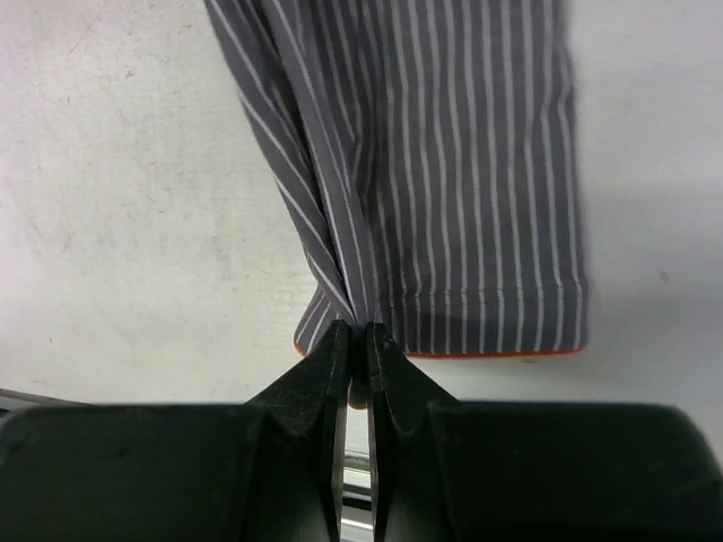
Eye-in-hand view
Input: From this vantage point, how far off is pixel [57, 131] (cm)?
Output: 24.6 cm.
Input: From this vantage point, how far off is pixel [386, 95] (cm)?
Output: 17.4 cm.
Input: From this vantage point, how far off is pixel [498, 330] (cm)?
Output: 17.8 cm.
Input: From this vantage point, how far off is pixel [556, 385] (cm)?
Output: 17.8 cm.
